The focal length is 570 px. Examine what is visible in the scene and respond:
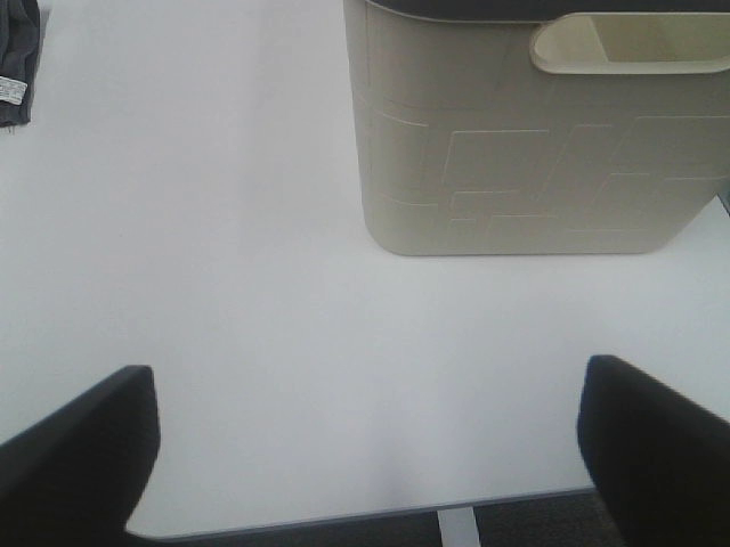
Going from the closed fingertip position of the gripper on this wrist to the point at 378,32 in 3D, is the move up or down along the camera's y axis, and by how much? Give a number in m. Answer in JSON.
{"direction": "up", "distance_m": 0.121}

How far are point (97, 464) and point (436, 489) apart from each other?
0.250m

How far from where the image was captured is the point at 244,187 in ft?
1.395

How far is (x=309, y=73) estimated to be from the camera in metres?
0.493

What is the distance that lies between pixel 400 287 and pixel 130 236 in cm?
19.2

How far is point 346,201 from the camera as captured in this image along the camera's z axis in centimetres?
41.9

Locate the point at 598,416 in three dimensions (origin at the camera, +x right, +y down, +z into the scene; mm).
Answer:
(46, 32, 113)

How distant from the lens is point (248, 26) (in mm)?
528

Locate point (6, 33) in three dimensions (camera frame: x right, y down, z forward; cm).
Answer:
(-30.4, -18.7, 48.7)

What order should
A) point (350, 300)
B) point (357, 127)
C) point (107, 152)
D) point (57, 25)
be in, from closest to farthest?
point (357, 127) → point (350, 300) → point (107, 152) → point (57, 25)

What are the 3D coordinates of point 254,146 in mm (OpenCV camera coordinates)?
(-86, -84, 448)

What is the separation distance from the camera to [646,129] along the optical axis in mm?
268

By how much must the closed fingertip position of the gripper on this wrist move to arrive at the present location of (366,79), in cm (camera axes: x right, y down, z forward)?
(0.0, -11.1, 14.0)

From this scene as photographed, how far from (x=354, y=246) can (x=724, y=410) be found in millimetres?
245

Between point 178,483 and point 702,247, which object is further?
point 702,247

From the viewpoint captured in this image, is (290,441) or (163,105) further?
(163,105)

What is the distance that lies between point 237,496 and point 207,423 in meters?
0.045

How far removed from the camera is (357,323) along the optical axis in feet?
1.198

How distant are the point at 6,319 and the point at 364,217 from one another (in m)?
0.239

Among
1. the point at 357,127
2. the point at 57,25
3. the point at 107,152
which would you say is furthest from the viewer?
the point at 57,25

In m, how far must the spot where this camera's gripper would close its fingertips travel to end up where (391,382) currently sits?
0.229

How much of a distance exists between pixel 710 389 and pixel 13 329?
428 mm

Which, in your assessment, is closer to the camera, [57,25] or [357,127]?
[357,127]

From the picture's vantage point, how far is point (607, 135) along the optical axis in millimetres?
272

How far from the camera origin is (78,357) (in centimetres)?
35.3

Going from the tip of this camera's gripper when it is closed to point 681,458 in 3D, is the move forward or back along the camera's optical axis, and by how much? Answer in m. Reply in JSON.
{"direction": "back", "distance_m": 0.033}

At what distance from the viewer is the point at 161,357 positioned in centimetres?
35.3
